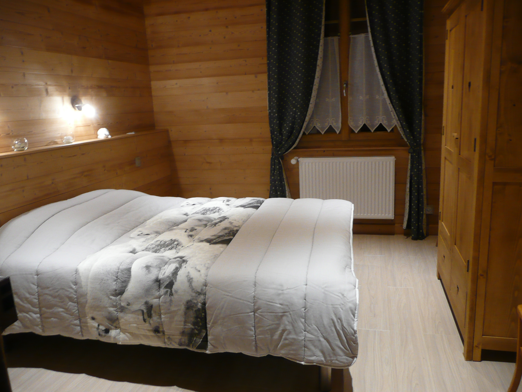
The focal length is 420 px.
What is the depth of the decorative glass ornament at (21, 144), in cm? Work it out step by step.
Edge pixels: (11, 146), (28, 146)
True span ≈ 11.0 cm
Span in the image = 28 - 11 = 17 px
Depth = focal length * true span / span in the image = 420 * 11.0 / 17 = 271.8 cm
